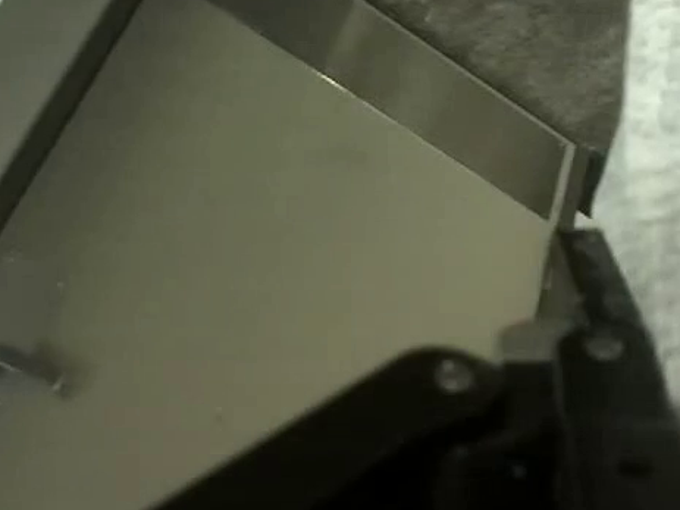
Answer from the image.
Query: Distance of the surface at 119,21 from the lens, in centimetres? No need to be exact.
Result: ~176 centimetres
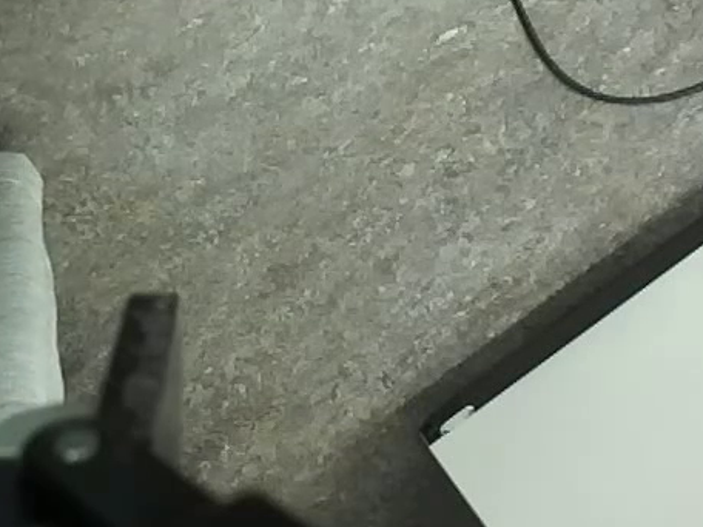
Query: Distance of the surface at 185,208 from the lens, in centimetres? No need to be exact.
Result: ~120 centimetres
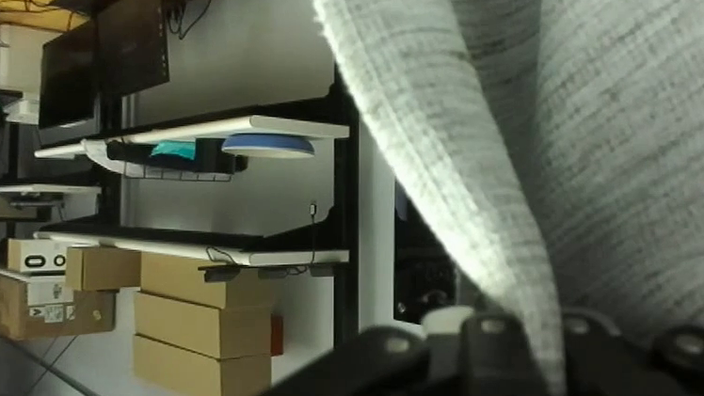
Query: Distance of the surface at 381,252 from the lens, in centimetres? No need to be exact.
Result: ~178 centimetres
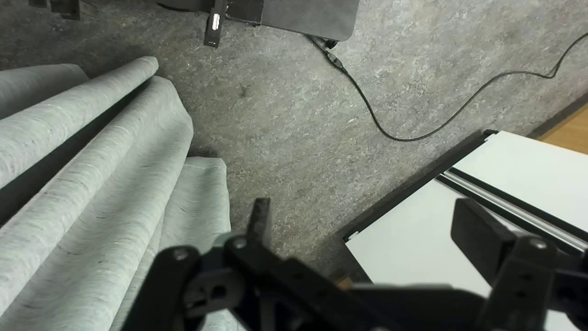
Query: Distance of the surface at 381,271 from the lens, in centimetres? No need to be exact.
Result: ~116 centimetres
